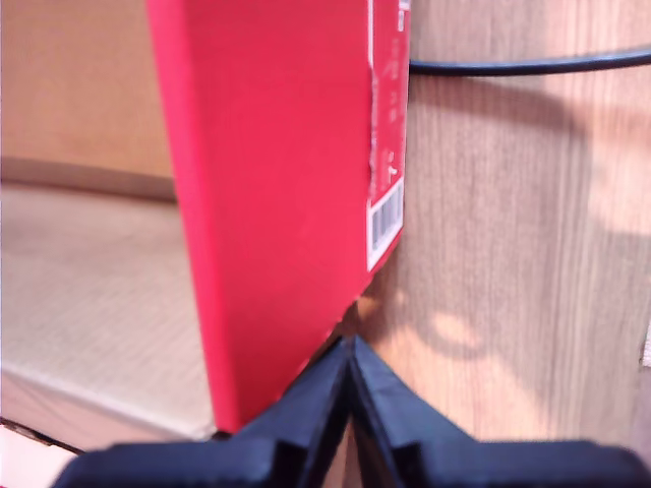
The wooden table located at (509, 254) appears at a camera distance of 6.7 inches.
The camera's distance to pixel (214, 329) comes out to 3.0 inches.
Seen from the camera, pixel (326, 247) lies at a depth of 4.2 inches.
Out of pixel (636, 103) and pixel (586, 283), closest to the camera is pixel (636, 103).
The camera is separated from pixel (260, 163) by 3.2 inches.
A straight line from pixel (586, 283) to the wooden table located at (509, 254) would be 1.1 inches long.
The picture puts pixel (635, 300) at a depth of 6.2 inches.
